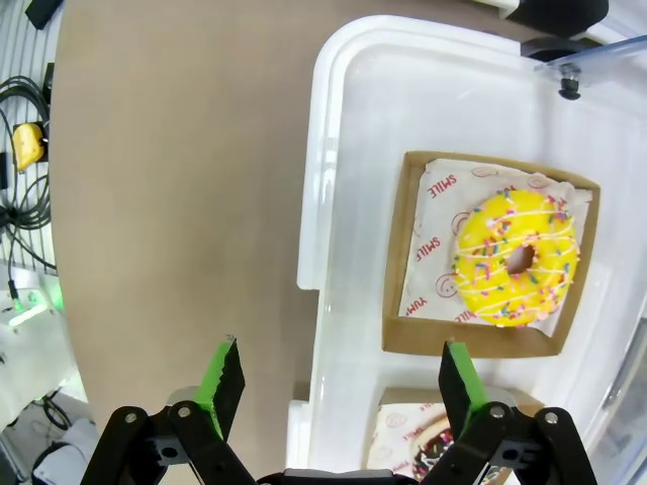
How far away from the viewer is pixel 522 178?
0.685 feet

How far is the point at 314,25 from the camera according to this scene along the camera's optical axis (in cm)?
21.6

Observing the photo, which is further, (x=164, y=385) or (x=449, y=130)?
(x=164, y=385)

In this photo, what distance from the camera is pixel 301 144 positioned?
24.0cm

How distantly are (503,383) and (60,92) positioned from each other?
45.7 cm

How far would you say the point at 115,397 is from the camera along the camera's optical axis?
1.058 feet

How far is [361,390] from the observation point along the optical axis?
0.28 metres

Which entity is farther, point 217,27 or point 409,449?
point 409,449

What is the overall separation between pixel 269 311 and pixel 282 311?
0.01 metres

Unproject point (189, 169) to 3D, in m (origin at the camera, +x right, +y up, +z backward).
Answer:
(-0.098, 0.060, -0.251)

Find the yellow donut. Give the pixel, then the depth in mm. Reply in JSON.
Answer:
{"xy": [516, 258], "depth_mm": 226}

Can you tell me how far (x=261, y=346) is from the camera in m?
0.29

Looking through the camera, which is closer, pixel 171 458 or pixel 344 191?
pixel 171 458

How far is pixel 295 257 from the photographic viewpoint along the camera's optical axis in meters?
0.26

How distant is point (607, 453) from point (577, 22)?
0.41 metres

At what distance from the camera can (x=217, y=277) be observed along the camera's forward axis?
27.3 centimetres

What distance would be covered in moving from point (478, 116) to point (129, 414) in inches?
9.58

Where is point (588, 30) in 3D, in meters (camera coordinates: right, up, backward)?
(0.181, 0.151, -0.170)
